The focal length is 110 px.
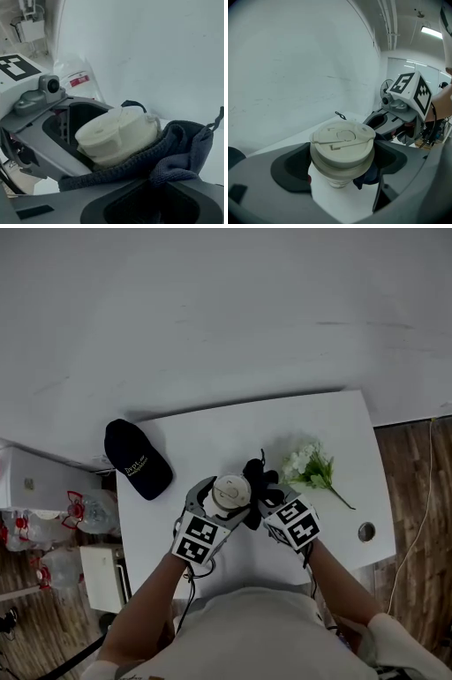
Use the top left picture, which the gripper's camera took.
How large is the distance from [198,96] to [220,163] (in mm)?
236

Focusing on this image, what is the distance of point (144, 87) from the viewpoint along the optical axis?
21.46 inches

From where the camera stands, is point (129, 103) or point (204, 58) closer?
point (204, 58)

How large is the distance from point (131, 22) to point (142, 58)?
0.600 ft

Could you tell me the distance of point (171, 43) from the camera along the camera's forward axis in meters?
0.324

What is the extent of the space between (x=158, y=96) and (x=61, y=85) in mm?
966

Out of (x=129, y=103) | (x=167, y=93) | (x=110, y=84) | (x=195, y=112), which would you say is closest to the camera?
(x=195, y=112)

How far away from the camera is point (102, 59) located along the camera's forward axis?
0.847 m

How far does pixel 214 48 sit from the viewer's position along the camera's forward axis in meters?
0.203

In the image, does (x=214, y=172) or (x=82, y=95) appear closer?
(x=214, y=172)

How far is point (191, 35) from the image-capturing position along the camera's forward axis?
9.82 inches

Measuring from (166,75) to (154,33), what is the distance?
0.574 ft

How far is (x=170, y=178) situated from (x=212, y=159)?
257mm

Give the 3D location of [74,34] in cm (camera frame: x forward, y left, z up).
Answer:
(123.7, 48.4, 85.3)

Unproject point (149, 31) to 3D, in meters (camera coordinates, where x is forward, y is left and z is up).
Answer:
(0.386, -0.122, 0.323)

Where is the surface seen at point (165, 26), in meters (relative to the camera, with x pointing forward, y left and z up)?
(0.314, -0.160, 0.306)

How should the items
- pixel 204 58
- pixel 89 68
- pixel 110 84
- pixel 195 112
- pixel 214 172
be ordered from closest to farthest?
pixel 214 172
pixel 204 58
pixel 195 112
pixel 110 84
pixel 89 68

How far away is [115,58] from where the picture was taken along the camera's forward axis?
0.679 meters

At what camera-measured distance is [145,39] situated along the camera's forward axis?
41.9 centimetres

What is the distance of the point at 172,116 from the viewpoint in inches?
17.94

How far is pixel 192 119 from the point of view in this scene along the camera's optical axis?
35.9 centimetres

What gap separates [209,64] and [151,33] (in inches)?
10.34

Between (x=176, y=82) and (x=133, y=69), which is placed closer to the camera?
(x=176, y=82)
